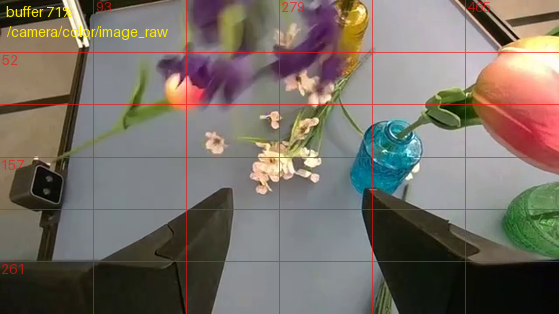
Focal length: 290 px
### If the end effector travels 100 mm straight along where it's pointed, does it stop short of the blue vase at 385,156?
Yes.

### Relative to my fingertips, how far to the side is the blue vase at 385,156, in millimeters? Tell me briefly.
Probably 100 mm to the right.

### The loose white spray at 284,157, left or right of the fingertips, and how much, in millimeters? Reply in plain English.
For the loose white spray at 284,157: 4 mm to the left.

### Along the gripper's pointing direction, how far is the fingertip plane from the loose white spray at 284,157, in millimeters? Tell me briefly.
243 mm more.

